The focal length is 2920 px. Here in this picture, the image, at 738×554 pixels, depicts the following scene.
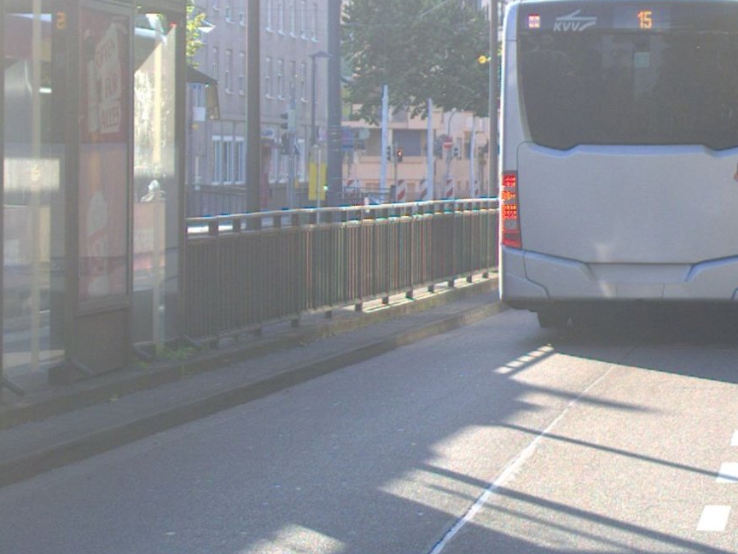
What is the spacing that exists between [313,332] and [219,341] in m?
2.94

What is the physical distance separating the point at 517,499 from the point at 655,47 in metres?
11.5

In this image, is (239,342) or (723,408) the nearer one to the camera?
(723,408)

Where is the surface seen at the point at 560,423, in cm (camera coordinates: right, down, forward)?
(118, 90, 1806)

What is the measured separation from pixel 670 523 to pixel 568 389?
25.6ft

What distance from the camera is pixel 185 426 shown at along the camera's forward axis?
16.6 m

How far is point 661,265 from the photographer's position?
24970mm

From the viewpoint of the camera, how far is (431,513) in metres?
13.1

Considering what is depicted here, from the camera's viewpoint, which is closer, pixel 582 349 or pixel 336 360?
pixel 336 360

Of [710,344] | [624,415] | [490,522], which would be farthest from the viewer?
[710,344]

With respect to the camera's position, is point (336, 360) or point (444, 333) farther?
point (444, 333)

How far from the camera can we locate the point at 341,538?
12.2 meters

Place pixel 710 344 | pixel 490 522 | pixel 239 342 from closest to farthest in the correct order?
pixel 490 522 < pixel 239 342 < pixel 710 344

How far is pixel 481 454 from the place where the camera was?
15.9 meters

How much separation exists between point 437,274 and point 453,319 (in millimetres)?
2097

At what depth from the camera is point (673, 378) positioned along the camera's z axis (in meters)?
22.0

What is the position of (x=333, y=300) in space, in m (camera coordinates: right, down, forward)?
(-0.30, 0.19, 24.00)

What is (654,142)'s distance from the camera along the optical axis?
2497 centimetres

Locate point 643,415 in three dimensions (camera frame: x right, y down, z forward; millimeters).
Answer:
(1754, 878, 18677)

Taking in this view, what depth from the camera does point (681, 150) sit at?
24.9m

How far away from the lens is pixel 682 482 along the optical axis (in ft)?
48.1

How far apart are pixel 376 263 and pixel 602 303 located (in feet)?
6.96

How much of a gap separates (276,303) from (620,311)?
4.93 m
